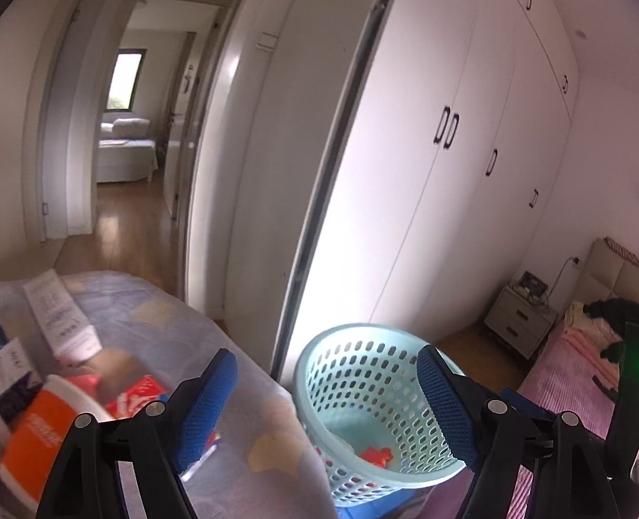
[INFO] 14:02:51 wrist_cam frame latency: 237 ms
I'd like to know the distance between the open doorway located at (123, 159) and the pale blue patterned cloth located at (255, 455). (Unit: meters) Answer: 3.709 m
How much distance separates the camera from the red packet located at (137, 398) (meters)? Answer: 0.176 m
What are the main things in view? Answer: Basket, packages, patterned cloth, wardrobes, bedside cabinet, beds, doorway, gripper arms
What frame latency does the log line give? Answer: The log line gives a frame latency of 237 ms.
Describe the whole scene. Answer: Two black gripper arms with blue pads reach into a home interior, with a perforated plastic basket between them. On the left, several packages lie on a patterned cloth, and a doorway behind leads to a room with a bed. On the right are white wardrobes, a small bedside cabinet and a bed with pink striped bedding.
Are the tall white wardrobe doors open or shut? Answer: The tall white wardrobe doors are shut.
